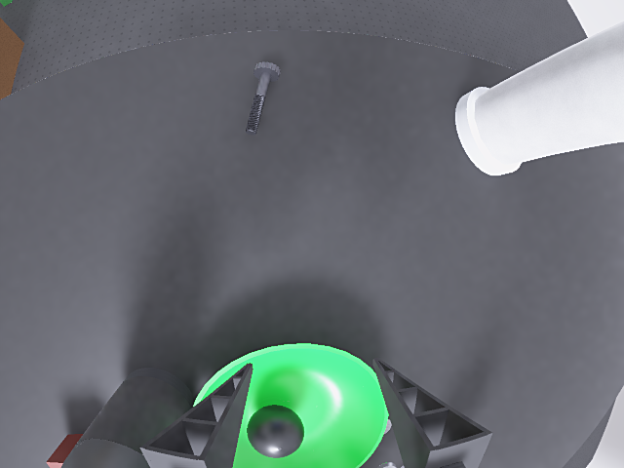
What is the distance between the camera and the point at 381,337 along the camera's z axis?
8.24 inches

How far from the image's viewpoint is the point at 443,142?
0.747 feet

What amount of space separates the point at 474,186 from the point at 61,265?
351mm

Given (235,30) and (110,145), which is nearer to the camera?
(110,145)

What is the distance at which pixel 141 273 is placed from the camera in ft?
0.56

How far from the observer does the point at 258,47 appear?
19.1cm

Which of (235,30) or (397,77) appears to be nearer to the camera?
(397,77)

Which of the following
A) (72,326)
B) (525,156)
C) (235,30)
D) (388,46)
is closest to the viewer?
(72,326)

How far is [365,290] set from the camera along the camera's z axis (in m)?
0.21

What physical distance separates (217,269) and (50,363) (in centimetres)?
17.2

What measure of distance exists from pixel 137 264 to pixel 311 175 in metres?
0.14

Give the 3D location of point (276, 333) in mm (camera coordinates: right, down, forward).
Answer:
(-25, 70, 190)

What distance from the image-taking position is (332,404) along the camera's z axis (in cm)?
19.5

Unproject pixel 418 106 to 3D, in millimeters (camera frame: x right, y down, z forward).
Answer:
(94, -112, 223)

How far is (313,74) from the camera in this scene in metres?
0.20

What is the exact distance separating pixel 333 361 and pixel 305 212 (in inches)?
4.09

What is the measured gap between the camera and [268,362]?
0.577 feet
